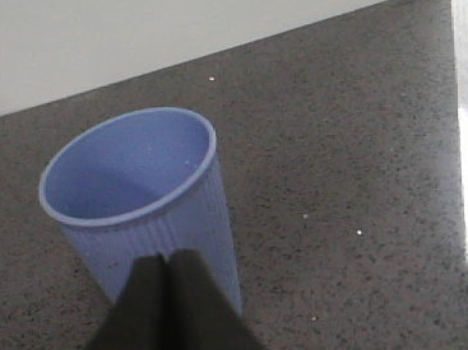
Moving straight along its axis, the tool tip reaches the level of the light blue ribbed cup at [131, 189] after 18.9 cm.
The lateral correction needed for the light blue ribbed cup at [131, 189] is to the left.
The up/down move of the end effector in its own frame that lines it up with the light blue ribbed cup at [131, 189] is 6.9 cm down.
